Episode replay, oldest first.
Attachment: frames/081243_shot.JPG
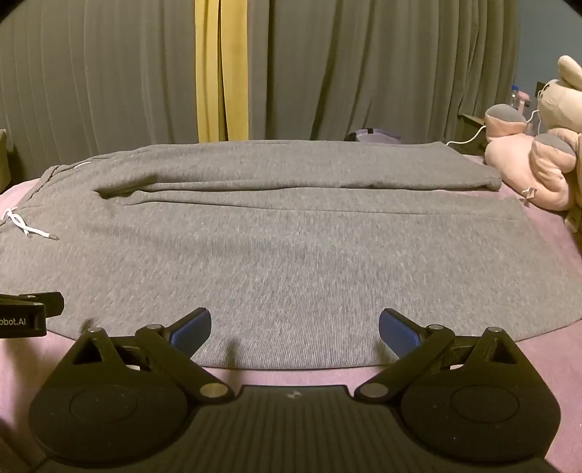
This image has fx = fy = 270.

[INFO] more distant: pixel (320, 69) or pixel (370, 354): pixel (320, 69)
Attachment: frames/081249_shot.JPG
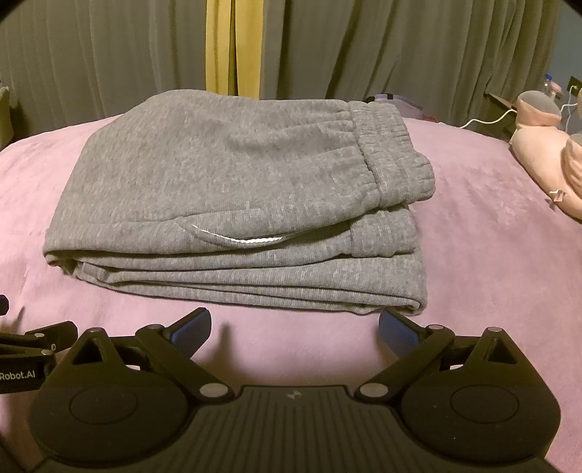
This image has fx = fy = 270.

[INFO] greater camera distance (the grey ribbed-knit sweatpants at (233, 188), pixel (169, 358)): the grey ribbed-knit sweatpants at (233, 188)
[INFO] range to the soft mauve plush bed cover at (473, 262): 0.22 m
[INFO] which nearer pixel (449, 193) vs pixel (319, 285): pixel (319, 285)
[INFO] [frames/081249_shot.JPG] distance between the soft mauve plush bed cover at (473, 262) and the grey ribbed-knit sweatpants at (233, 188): 0.23 m
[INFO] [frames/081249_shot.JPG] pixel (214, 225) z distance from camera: 0.15 m
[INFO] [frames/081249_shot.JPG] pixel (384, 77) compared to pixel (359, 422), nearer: pixel (359, 422)
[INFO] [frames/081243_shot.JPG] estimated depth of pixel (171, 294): 0.21 m
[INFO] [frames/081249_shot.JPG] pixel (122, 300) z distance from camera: 0.18 m
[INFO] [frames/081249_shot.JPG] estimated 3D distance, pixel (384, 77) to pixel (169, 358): 1.30 m
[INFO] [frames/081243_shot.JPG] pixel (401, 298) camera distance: 0.21 m
